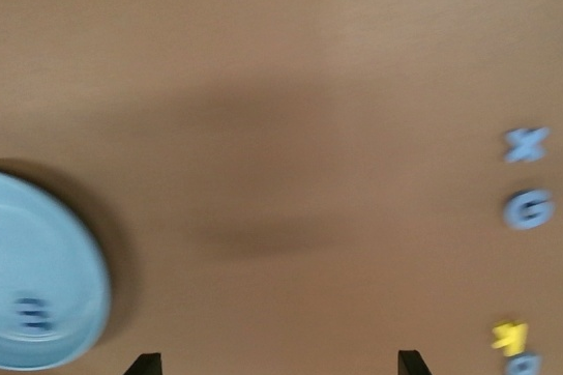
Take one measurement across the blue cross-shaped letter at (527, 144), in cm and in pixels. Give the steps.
True span ≈ 2.4 cm
Opposite edges: (526, 128), (528, 160)
Apparent span = √((528 − 526)² + (160 − 128)²) = 32 px
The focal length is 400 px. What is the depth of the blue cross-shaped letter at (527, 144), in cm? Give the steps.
Distance from the camera = focal length × true span / apparent span = 400 × 2.4 / 32 = 30.0 cm
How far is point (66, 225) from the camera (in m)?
0.340
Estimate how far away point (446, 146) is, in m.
0.309
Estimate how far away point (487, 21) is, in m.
0.277
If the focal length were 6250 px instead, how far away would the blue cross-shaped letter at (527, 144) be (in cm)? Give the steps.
Distance from the camera = focal length × true span / apparent span = 6250 × 2.4 / 32 = 468.8 cm
